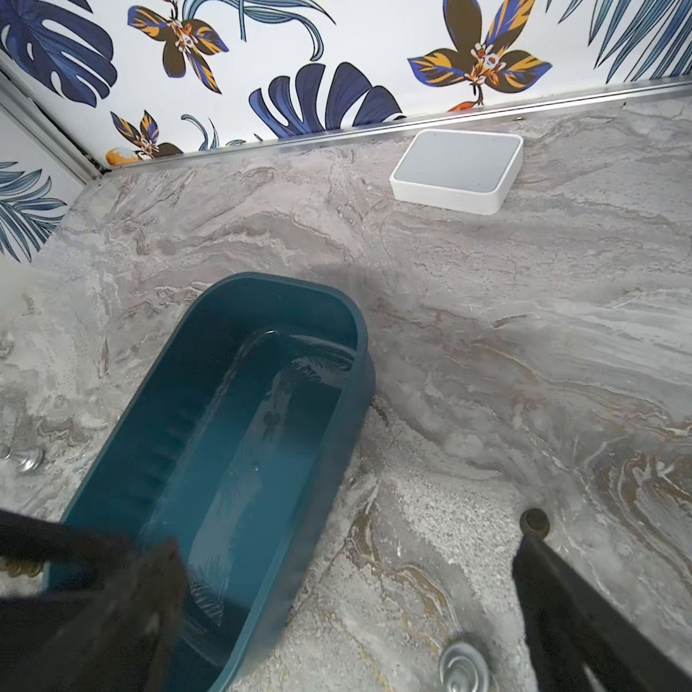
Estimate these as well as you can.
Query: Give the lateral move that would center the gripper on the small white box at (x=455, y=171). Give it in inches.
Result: Right by 3.6 inches.
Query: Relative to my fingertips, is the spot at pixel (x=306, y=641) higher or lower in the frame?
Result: Lower.
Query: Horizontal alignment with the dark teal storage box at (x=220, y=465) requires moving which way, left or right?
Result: Left.
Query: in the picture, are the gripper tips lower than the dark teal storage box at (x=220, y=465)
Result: Yes.
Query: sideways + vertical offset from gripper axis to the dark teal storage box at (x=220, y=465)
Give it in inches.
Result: Left by 4.2 inches and down by 5.4 inches.
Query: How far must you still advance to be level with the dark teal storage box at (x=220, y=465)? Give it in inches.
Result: Roughly 6.8 inches.
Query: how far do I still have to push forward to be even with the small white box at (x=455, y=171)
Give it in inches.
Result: Roughly 12.3 inches.
